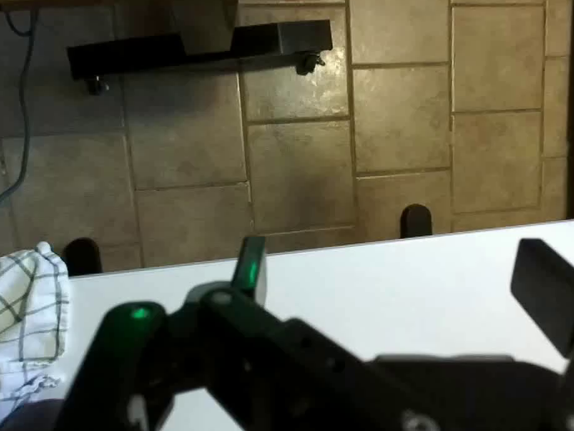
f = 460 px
The image puts the spot at <366, 400> at a depth of 7.5 cm.
From where the picture was taken, the spot at <398, 384> is about 8.1 cm away.
The camera sees the spot at <63, 273> at a depth of 56.1 cm.
